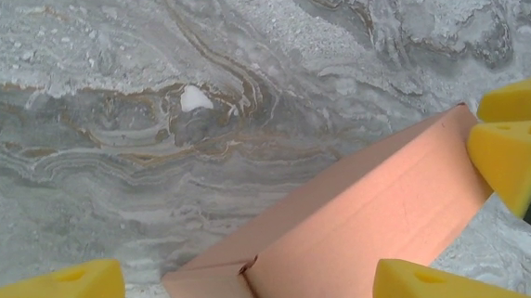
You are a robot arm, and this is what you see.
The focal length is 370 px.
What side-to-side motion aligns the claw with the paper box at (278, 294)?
Right by 0.9 cm.
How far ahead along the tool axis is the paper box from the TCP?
~0.9 cm.
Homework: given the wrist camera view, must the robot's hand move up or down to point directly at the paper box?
Down.
